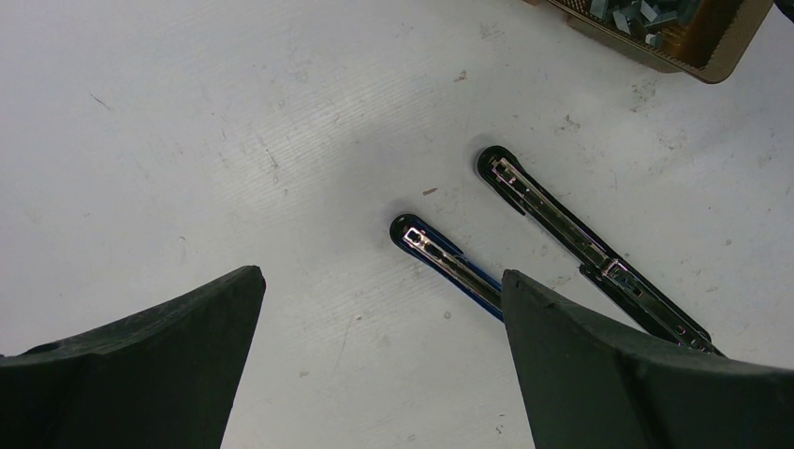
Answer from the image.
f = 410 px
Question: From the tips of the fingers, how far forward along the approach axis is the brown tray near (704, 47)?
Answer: Still 0.191 m.

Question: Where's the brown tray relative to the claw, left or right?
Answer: I'm going with right.

